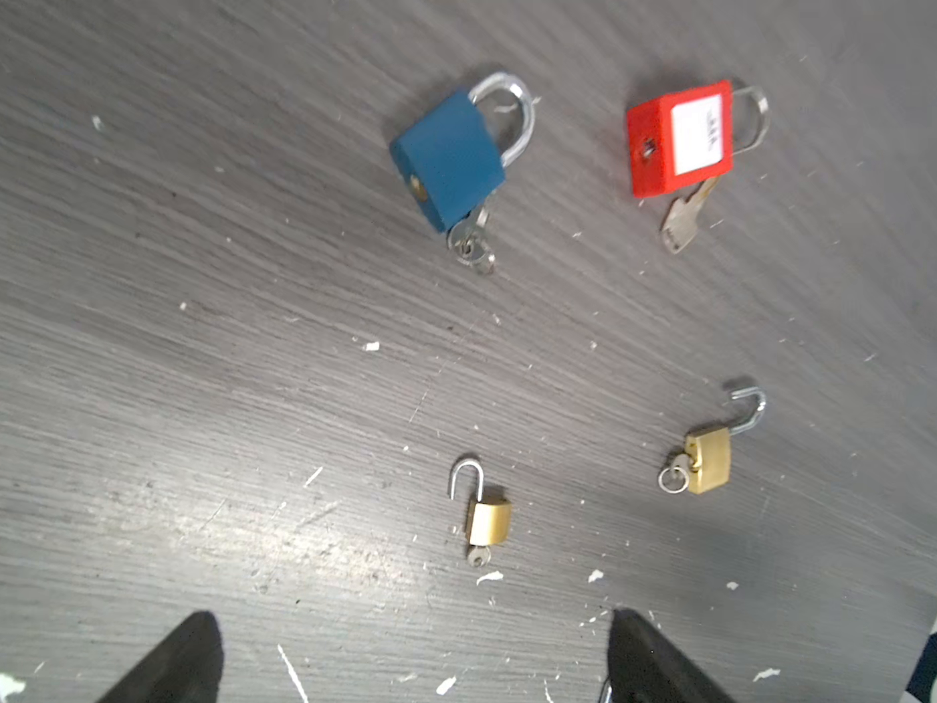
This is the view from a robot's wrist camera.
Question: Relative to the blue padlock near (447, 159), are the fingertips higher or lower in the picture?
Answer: Lower.

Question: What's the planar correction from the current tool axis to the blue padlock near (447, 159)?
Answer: Right by 1.7 cm and up by 8.2 cm.

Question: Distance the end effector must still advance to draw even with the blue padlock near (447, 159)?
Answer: About 13.1 cm.

